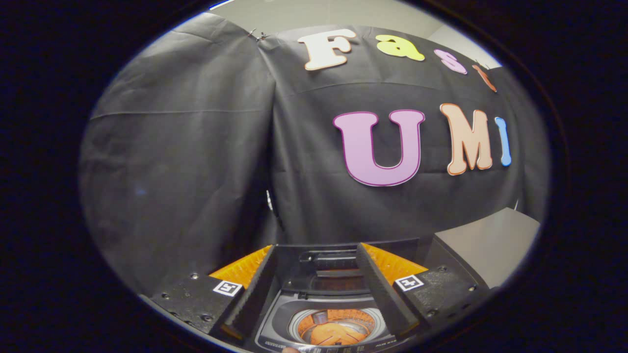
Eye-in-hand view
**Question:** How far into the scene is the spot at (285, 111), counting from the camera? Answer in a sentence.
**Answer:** Relative to the camera, the spot at (285, 111) sits at a depth of 50.1 centimetres.

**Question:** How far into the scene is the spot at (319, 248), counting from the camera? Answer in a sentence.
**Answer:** Relative to the camera, the spot at (319, 248) sits at a depth of 30.2 centimetres.

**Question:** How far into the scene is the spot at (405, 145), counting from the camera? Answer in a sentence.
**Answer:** Relative to the camera, the spot at (405, 145) sits at a depth of 45.4 centimetres.

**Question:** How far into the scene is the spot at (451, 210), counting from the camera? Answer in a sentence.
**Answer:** Relative to the camera, the spot at (451, 210) sits at a depth of 44.7 centimetres.

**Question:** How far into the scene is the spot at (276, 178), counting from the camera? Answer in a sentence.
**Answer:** Relative to the camera, the spot at (276, 178) sits at a depth of 49.3 centimetres.

